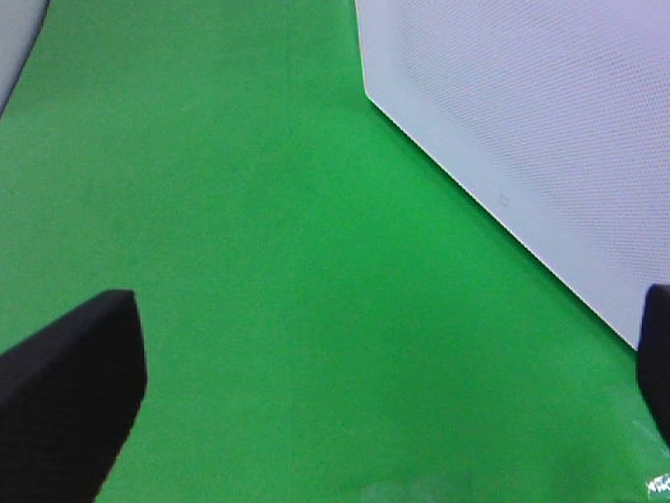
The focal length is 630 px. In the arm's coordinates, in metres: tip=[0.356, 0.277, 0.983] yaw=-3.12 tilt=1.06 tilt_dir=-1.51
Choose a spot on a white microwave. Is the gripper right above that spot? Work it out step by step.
White microwave: pixel (591, 51)
Spot straight below the gripper: below the image
Error right in the image ~ 0.081 m
Error up in the image ~ 0.158 m
Image right, in the arm's axes = (cos(yaw), sin(yaw)) = (cos(-3.12), sin(-3.12)) = (-1.000, -0.022)
Image up, in the arm's axes = (-sin(yaw), cos(yaw)) = (0.022, -1.000)
Move = error right * image right + error up * image up = 0.081 * (-1.000, -0.022) + 0.158 * (0.022, -1.000) = (-0.078, -0.160) m
Target = tip + move = (0.356, 0.277) + (-0.078, -0.160) = (0.278, 0.117) m
Distance to move = sqrt((-0.078)**2 + (-0.160)**2) = 0.178 m
Lined up (within 0.02 m)? 0.178 >= 0.02, so no
